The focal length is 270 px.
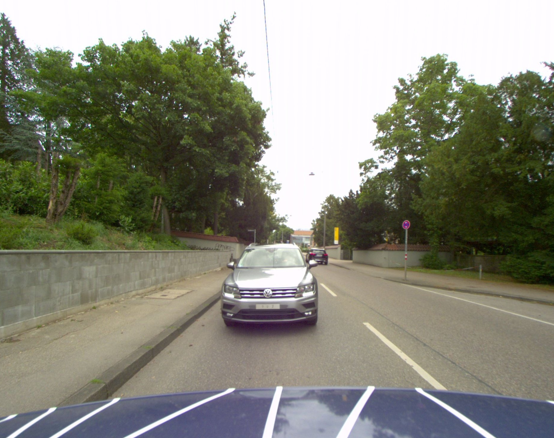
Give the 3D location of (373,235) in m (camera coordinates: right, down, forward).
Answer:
(8.74, 1.57, 24.42)

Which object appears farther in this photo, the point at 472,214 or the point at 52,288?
the point at 472,214

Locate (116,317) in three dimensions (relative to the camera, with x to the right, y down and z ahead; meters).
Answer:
(-3.35, 2.06, 5.50)

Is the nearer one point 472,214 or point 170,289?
point 170,289

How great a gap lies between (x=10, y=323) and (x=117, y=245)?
5.87m

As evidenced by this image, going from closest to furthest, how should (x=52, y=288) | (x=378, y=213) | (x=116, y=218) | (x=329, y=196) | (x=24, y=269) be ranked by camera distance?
1. (x=24, y=269)
2. (x=52, y=288)
3. (x=116, y=218)
4. (x=378, y=213)
5. (x=329, y=196)

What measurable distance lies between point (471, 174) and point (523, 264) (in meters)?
4.85

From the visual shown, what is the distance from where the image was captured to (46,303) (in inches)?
175

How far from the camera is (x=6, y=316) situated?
3.78 m

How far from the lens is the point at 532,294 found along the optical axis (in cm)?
983

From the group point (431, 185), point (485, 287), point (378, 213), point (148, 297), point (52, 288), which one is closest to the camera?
point (52, 288)

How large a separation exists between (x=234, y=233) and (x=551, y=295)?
20243 mm

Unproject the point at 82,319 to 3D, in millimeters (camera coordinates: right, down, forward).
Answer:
(-3843, 1999, 5222)

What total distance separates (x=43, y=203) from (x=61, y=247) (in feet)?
7.49

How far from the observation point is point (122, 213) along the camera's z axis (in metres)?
11.9

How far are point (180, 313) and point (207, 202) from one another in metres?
12.7

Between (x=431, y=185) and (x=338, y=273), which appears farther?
(x=338, y=273)

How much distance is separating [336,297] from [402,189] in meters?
22.3

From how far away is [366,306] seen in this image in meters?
7.11

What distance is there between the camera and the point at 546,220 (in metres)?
11.6

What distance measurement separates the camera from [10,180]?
8097 mm

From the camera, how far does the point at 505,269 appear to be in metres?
12.7

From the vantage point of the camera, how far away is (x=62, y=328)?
4688 millimetres
